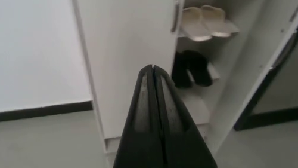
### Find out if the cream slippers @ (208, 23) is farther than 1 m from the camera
No.

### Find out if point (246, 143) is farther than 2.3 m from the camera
No.

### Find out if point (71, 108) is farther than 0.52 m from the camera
Yes.

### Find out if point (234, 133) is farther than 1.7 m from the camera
No.

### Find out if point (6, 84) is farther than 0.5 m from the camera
Yes.

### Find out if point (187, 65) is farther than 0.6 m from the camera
Yes.

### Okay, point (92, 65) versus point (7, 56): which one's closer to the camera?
point (92, 65)

